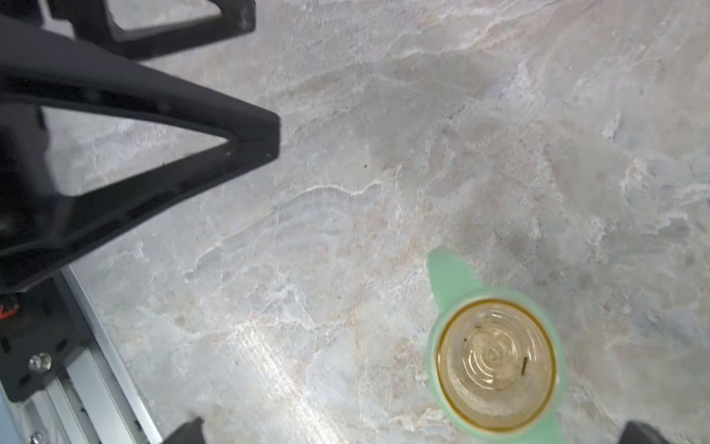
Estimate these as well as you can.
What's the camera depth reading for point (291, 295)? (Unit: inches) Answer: ~13.2 inches
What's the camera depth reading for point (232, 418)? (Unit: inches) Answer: ~12.8 inches
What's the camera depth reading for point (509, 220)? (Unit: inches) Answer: ~11.7 inches
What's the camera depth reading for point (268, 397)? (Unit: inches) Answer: ~12.6 inches
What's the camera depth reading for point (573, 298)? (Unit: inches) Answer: ~10.7 inches
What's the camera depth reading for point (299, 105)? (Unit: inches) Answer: ~14.7 inches
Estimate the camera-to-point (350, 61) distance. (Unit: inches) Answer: ~14.5 inches
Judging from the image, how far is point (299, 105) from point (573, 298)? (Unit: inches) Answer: ~10.3 inches
